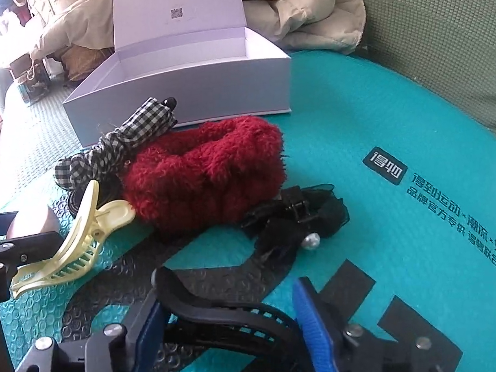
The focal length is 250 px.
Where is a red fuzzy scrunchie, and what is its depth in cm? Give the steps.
Location: (190, 180)
Opposite edges: (124, 192), (282, 160)
Apparent size = √((282 - 124)² + (192 - 160)²) = 161 px
Actual size ≈ 10.0 cm
Depth = focal length × actual size / apparent size = 250 × 10.0 / 161 = 15.5 cm
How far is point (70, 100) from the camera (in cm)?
18.5
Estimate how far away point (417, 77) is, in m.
0.36
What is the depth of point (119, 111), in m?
0.21
